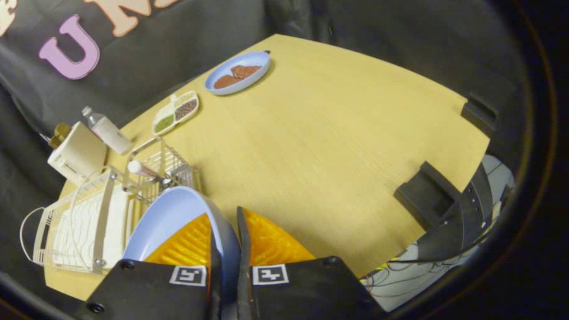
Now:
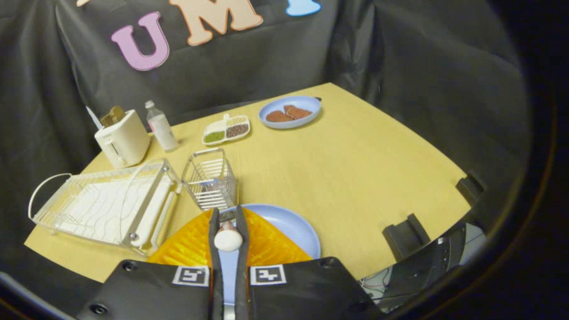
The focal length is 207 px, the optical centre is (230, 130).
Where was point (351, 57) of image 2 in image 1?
[291, 4]
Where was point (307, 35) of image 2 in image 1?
out of view
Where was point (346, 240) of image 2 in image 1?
[348, 215]
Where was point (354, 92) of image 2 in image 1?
[304, 37]
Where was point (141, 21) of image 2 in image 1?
[62, 29]
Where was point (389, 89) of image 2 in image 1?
[341, 28]
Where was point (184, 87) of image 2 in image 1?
[124, 81]
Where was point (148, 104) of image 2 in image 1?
[85, 111]
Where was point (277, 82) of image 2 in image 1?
[219, 49]
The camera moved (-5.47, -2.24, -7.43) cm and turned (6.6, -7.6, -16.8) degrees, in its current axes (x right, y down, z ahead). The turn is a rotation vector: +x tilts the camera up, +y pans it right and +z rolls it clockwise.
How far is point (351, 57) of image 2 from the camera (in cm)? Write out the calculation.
Same point in image 1: (291, 4)
Lens distortion: too large to triangulate
Estimated depth ≈ 73.7 cm
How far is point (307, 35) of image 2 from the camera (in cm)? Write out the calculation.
Same point in image 1: out of view, so can't triangulate
Estimated depth ≈ 75.0 cm
